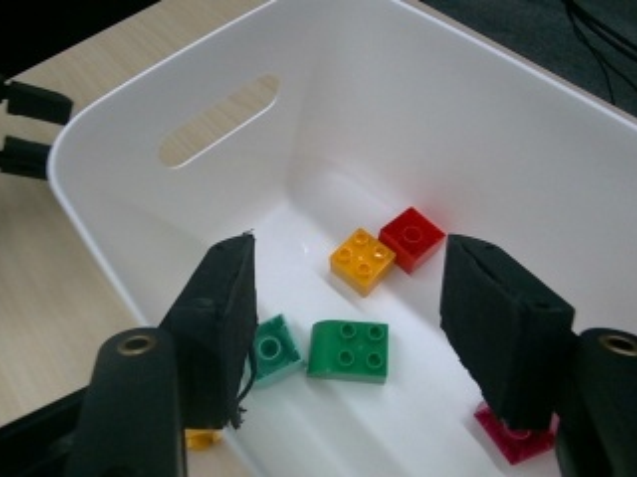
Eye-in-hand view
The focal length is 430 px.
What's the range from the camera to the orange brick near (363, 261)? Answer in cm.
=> around 28.2 centimeters
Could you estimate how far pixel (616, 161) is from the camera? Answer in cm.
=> around 18.2 centimeters
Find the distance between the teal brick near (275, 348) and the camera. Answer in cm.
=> around 25.7 centimeters
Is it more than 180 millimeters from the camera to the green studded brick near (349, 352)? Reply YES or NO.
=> YES
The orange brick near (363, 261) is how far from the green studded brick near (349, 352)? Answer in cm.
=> around 6.0 centimeters
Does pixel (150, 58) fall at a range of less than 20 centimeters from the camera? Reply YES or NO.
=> NO
